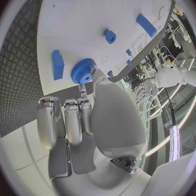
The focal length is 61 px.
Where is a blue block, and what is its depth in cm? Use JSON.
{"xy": [57, 65], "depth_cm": 5.2}
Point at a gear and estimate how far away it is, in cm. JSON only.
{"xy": [83, 71], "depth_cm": 11.4}
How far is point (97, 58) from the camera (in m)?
0.129
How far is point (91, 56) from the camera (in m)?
0.112
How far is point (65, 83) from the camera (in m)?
0.125
